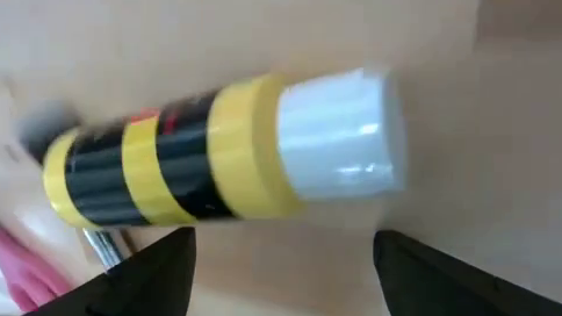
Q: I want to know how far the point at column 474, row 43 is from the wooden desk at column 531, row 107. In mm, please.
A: 18 mm
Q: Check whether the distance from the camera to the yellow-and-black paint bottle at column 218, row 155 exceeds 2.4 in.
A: yes
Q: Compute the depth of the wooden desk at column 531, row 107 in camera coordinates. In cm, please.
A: 8.4 cm
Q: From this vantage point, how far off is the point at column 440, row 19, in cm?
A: 8.3 cm
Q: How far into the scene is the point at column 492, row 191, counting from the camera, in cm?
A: 9.3 cm
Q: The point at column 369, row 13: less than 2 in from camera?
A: no
